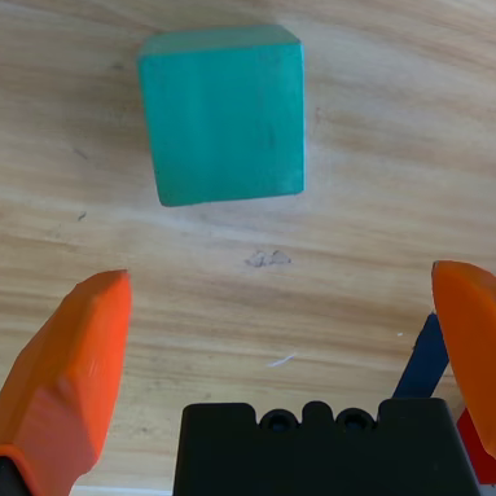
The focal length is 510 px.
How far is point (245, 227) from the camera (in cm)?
19.1
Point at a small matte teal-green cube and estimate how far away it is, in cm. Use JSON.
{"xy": [222, 90], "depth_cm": 12.6}
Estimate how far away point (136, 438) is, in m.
0.243
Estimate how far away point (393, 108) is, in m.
0.174
